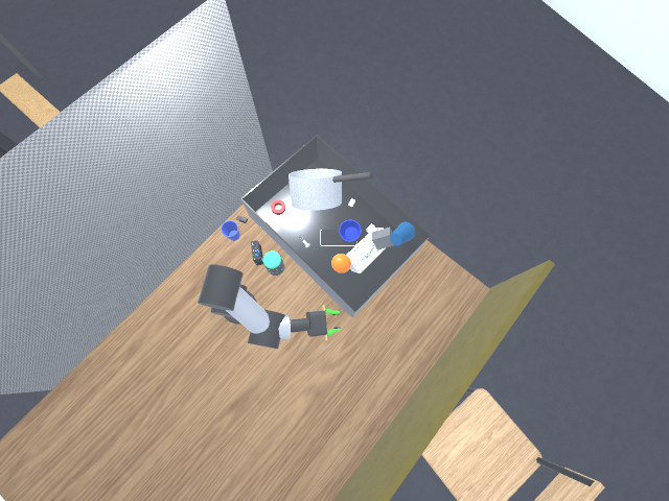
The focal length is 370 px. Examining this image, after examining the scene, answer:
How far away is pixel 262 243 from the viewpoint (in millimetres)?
1521

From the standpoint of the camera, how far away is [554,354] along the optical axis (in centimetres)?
231.8

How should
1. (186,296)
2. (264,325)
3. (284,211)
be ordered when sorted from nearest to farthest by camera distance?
1. (264,325)
2. (186,296)
3. (284,211)

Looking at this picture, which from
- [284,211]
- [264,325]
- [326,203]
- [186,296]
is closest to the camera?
[264,325]

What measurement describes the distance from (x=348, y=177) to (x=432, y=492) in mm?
1866

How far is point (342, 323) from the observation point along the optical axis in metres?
1.43

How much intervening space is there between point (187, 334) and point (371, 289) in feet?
2.38

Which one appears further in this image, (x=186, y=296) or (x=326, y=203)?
(x=186, y=296)

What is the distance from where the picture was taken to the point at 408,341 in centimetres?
141.7

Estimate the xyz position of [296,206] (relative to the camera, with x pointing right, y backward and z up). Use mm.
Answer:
(-141, -1371, 164)

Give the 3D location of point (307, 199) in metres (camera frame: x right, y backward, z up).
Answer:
(-0.096, -1.331, 0.182)

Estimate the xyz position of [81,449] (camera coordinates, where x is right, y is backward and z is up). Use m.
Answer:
(-0.878, -1.286, -0.690)

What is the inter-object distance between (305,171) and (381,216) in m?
0.36

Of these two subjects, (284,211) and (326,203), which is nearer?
(326,203)

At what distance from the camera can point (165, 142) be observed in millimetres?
1447

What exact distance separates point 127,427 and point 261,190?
982mm

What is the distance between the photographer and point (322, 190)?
4.323ft

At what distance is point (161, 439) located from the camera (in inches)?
51.19

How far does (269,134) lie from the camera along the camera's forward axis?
2.74 meters

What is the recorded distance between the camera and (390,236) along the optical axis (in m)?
1.35

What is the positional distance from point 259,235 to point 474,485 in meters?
1.48

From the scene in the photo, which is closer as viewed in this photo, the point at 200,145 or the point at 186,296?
the point at 186,296

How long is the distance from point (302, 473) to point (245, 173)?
1496 mm
